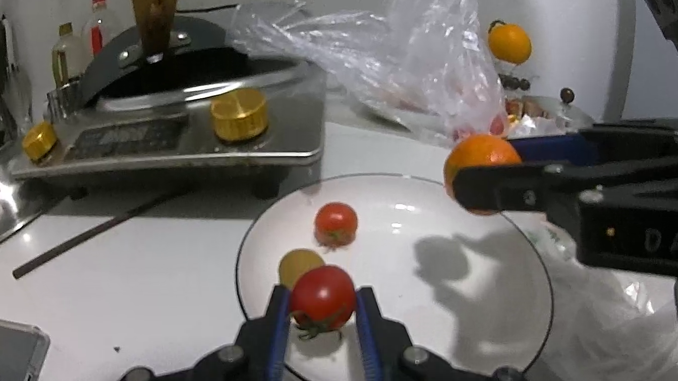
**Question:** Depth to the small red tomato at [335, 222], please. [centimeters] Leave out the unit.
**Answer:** 19.0

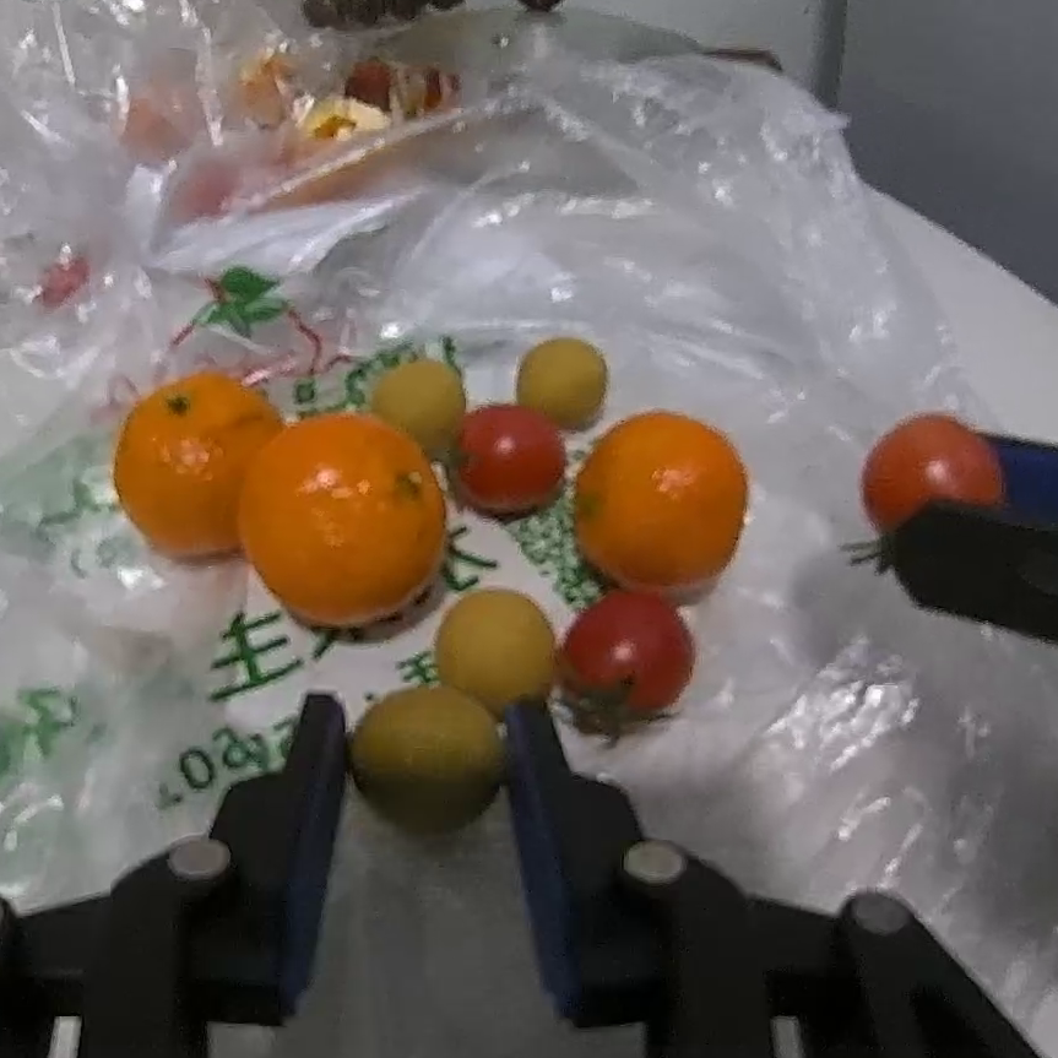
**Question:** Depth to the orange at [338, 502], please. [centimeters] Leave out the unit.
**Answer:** 14.3

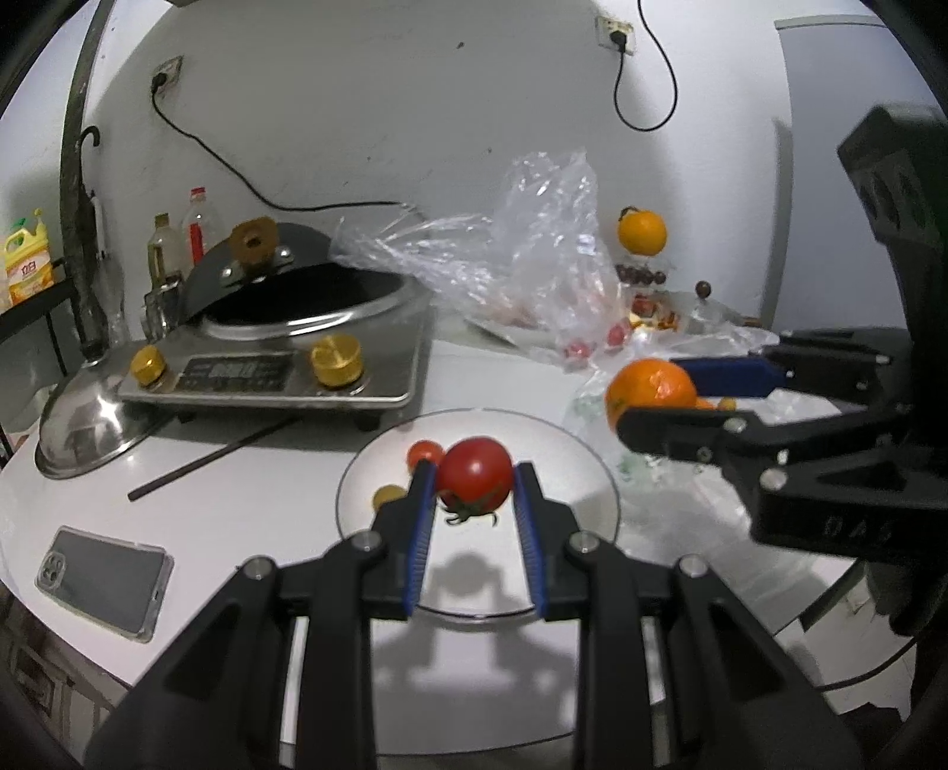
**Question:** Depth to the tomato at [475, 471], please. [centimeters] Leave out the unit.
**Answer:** 11.0

